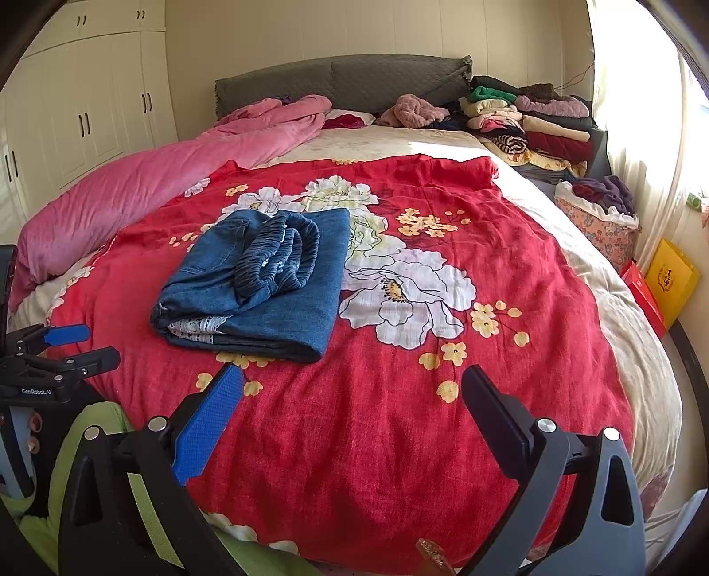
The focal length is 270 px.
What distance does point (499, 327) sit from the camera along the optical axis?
0.225 metres

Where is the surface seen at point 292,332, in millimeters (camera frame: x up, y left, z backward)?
(-32, 46, -209)

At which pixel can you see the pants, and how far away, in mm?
(262, 283), 221 mm

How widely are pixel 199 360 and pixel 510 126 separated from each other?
179.7cm

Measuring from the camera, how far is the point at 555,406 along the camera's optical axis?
0.152 meters

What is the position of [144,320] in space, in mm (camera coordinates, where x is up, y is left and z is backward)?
(-35, 248, -256)

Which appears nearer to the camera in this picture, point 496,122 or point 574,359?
point 574,359

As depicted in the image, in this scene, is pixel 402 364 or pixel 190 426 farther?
pixel 402 364

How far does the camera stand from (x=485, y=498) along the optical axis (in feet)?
0.409

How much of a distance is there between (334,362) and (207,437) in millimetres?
142

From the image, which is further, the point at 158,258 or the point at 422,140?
the point at 422,140

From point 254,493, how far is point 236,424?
2.22 inches

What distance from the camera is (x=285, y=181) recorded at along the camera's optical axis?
51.3 centimetres

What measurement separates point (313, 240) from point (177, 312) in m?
0.161

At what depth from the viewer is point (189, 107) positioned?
194.2 centimetres

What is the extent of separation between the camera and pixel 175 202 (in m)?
0.605

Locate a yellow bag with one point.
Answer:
[669,274]

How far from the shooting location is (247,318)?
230mm

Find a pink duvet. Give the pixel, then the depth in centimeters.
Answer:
[133,185], 49.7 centimeters

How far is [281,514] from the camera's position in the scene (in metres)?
0.142

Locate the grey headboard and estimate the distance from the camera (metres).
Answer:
[346, 79], 1.592 metres
